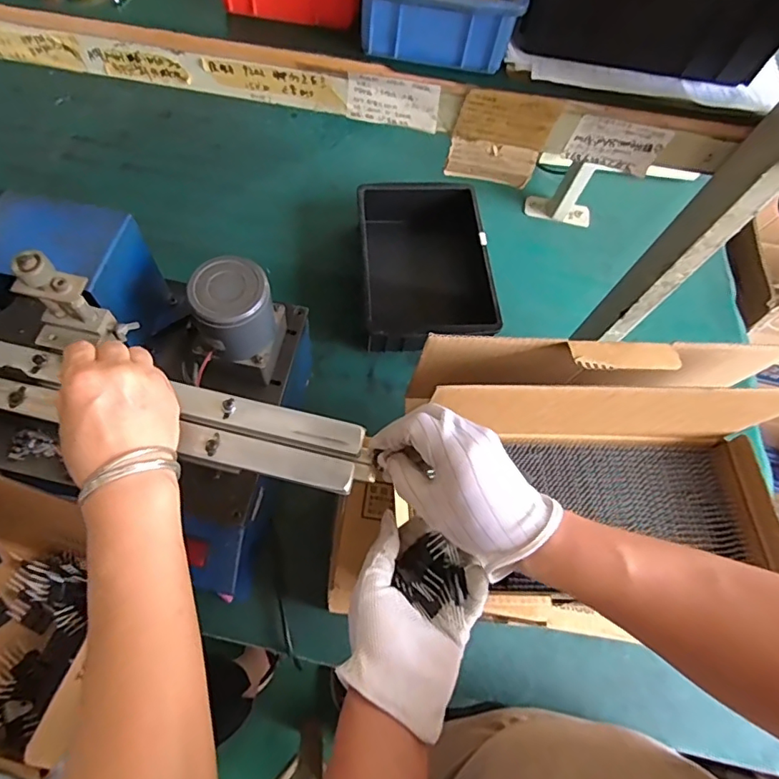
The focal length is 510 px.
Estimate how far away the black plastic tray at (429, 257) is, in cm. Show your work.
Endpoints: (416, 183), (416, 351)
Actual size ≈ 27.4 cm
Size in pixels = 351 − 183 = 168 px
Depth = focal length × actual size ÷ size in pixels = 510 × 27.4 ÷ 168 = 83.2 cm
